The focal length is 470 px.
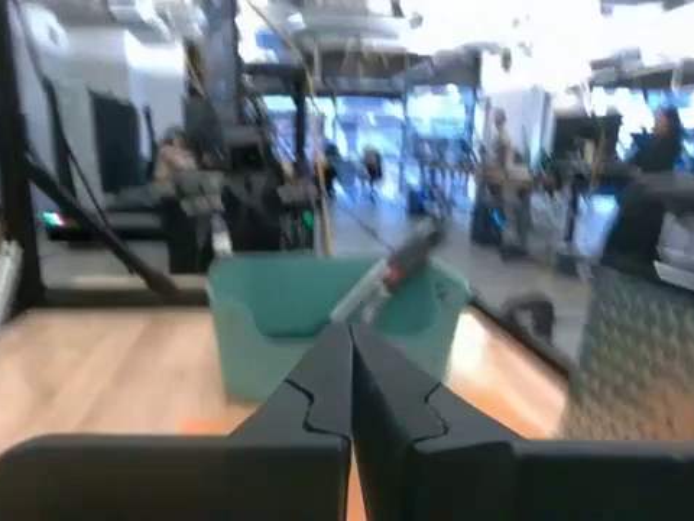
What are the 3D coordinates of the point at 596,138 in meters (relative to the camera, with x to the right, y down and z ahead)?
(2.160, -1.062, 4.230)

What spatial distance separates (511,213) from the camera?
4.883 metres

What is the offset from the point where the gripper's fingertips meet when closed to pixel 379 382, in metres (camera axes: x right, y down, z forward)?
(0.003, 0.001, -0.033)

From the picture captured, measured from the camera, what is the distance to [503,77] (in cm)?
513.8

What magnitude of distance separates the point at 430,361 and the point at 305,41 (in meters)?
5.154

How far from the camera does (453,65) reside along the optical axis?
523.7 cm

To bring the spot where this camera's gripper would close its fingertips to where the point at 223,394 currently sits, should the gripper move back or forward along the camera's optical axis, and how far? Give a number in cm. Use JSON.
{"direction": "forward", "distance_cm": 38.3}

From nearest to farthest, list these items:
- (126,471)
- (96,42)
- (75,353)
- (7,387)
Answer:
(126,471), (7,387), (75,353), (96,42)

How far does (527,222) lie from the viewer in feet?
15.577

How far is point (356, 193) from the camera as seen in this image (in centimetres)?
543.8

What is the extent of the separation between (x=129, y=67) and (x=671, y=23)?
5.275 metres

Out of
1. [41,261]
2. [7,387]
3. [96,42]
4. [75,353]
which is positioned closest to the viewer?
[7,387]

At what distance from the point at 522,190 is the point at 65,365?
4795mm

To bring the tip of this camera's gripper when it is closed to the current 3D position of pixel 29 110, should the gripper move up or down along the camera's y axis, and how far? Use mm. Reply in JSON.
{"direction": "up", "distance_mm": 248}

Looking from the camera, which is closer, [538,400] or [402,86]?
[538,400]

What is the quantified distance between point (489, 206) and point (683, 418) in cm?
494.1

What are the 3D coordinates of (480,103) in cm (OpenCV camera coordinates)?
(145.3, -171.6, 524.5)

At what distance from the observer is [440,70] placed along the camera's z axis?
524.4cm

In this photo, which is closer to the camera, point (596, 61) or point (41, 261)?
point (41, 261)

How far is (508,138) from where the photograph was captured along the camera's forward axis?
5052mm

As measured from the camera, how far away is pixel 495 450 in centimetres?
4.1

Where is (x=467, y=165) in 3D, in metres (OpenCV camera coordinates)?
(1.323, -1.046, 5.295)

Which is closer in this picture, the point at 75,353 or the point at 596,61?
the point at 75,353

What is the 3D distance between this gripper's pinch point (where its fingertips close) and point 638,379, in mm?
333

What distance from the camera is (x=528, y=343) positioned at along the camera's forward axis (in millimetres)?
666

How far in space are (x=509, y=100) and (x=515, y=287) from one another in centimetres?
238.9

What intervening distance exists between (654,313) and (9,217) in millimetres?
797
